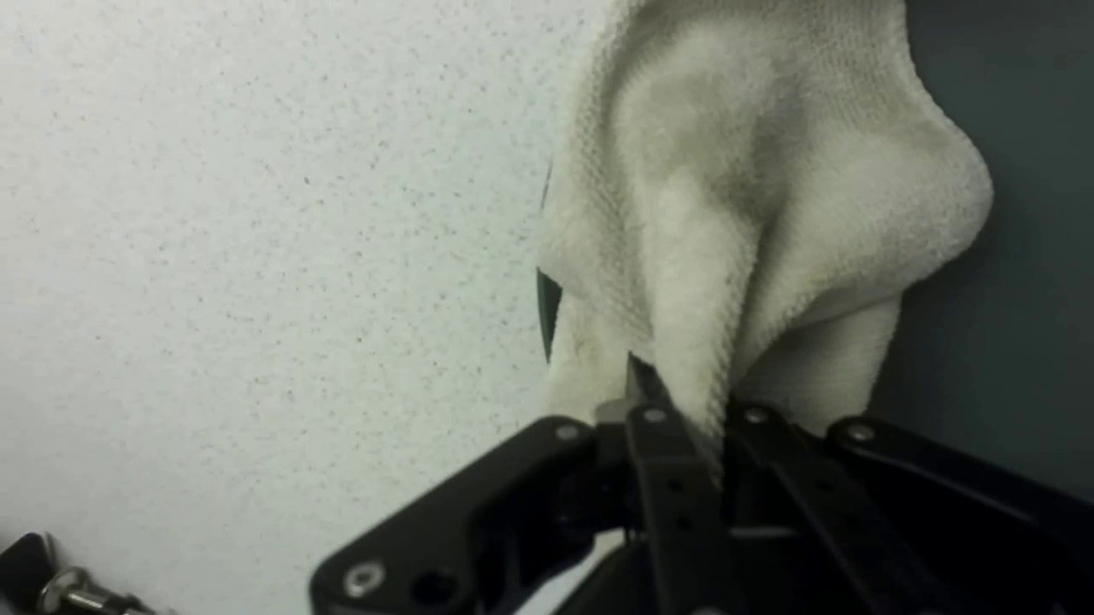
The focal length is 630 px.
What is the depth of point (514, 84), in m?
0.211
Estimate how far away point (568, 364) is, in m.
0.183
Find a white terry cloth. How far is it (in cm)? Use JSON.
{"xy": [769, 189], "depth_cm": 16.0}
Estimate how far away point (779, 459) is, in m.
0.107
